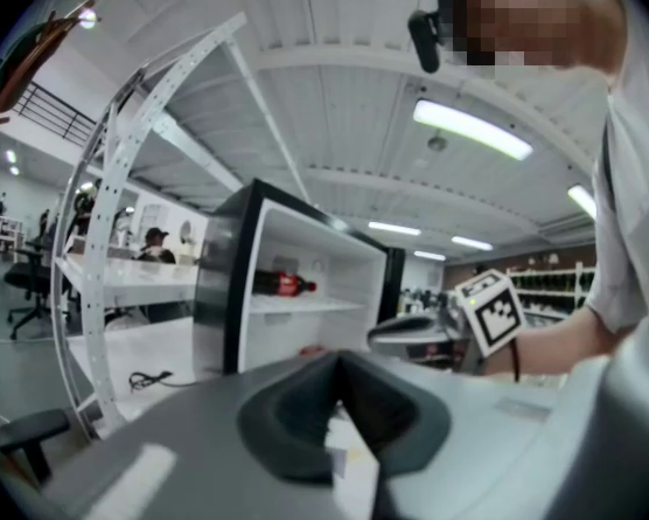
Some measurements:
Out of point (220, 298) and point (197, 291), which is closer in?
Answer: point (220, 298)
Out of point (458, 236) and point (277, 141), which is closer in?
Answer: point (277, 141)
Out of point (363, 291) and point (412, 209), which is closer in?
Answer: point (363, 291)
Work out how far point (316, 175) is from the camera's viewpoint. Round it. Say it as you would aloud.
Answer: one hundred six inches
